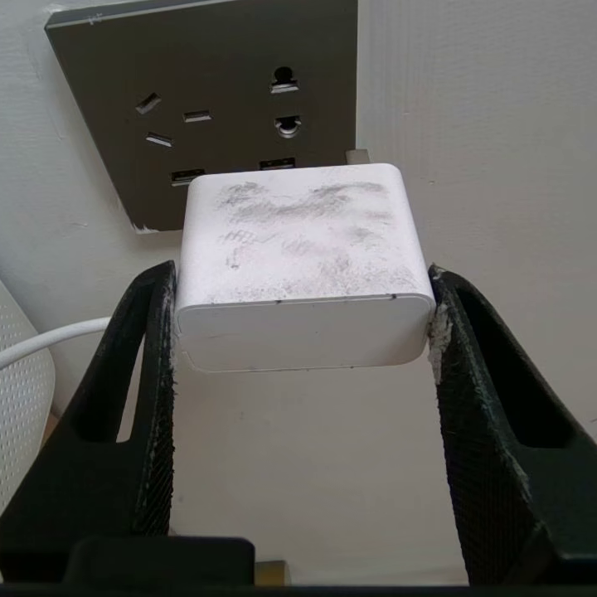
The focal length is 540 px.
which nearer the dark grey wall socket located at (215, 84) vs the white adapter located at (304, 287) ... white adapter
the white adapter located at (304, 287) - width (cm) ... 5
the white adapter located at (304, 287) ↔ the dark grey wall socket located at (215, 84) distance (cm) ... 7
